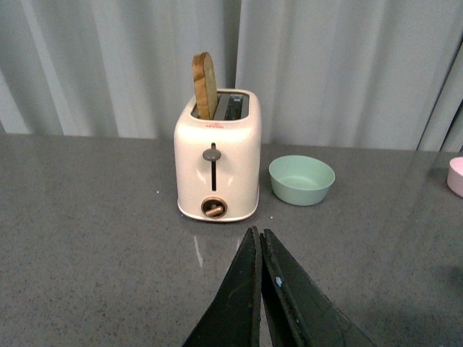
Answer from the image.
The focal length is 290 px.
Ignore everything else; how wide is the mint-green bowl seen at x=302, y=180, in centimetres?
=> Something like 11.2 centimetres.
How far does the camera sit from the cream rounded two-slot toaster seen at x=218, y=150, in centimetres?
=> 37.5 centimetres.
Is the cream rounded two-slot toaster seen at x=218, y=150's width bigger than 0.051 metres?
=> Yes
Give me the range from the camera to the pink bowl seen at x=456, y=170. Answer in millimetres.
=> Maybe 558 millimetres.
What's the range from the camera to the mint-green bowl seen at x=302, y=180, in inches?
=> About 22.4 inches from the camera.
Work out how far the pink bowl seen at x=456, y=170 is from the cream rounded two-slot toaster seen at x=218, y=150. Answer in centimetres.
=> That's roughly 49.1 centimetres.
